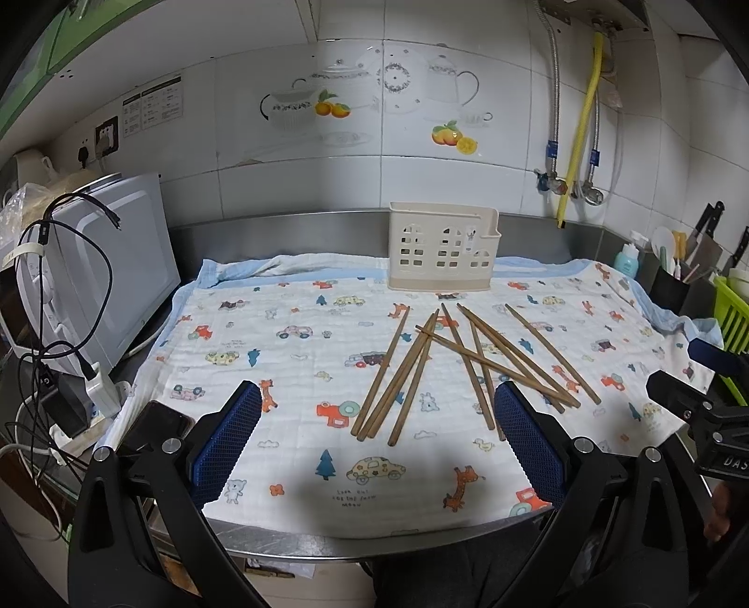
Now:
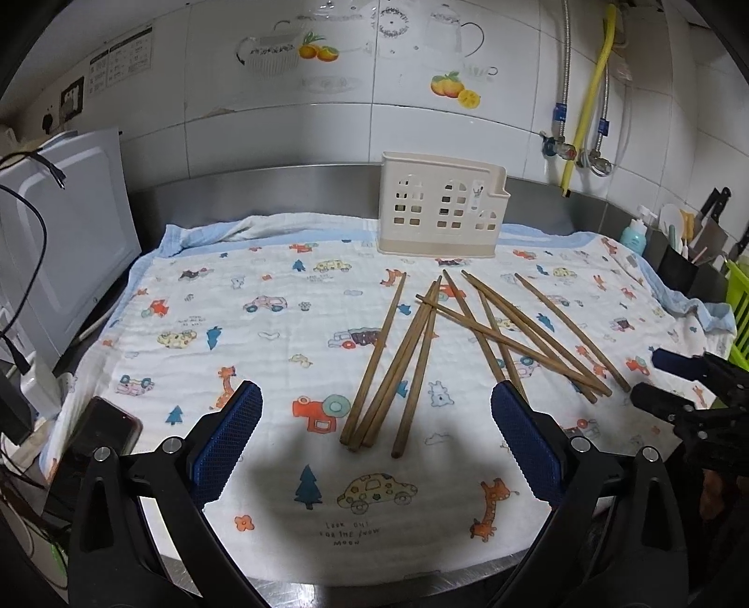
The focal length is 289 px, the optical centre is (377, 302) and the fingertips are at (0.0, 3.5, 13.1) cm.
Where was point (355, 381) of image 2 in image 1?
[364, 391]
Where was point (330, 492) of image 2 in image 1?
[342, 468]
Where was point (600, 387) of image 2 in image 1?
[570, 401]
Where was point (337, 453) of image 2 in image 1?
[349, 441]
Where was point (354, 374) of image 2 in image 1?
[364, 386]
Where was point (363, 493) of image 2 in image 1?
[365, 470]
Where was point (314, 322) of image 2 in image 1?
[334, 347]
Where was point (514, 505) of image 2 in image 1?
[479, 486]
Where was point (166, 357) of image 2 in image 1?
[214, 371]
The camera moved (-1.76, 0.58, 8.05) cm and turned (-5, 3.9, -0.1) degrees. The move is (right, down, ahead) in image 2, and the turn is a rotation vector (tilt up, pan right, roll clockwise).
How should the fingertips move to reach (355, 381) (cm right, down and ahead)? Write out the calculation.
Match in image 1: (364, 391)
Lens distortion: too large to triangulate
Depth ≈ 23.6 cm
Right of the camera ≈ -1.9 cm
Down from the camera ≈ 6.6 cm
Offset = (right, down, depth) − fingertips = (-1.9, 6.6, 23.6) − (0.0, 3.5, 13.1) = (-1.9, 3.1, 10.5) cm
Would the fingertips close on that exact spot? no
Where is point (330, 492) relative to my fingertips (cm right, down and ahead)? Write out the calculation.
Match in image 1: (342, 468)
Lens distortion: too large to triangulate
Depth ≈ 15.7 cm
Right of the camera ≈ -3.1 cm
Down from the camera ≈ 12.4 cm
Offset = (right, down, depth) − fingertips = (-3.1, 12.4, 15.7) − (0.0, 3.5, 13.1) = (-3.1, 8.9, 2.6) cm
Would the fingertips close on that exact spot? no
